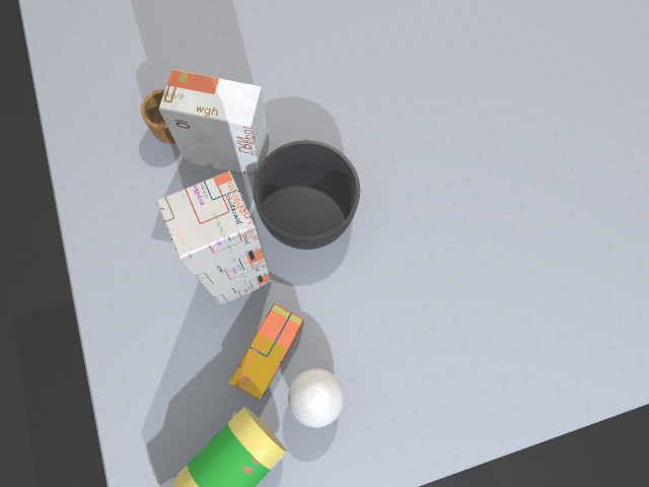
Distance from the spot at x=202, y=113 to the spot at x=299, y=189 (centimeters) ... 10.8
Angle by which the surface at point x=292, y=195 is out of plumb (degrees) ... 90
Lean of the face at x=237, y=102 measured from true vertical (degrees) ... 90
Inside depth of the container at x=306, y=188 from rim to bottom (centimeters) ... 3.1
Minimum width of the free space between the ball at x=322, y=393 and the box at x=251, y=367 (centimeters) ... 1.4
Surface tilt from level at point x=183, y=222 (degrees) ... 0
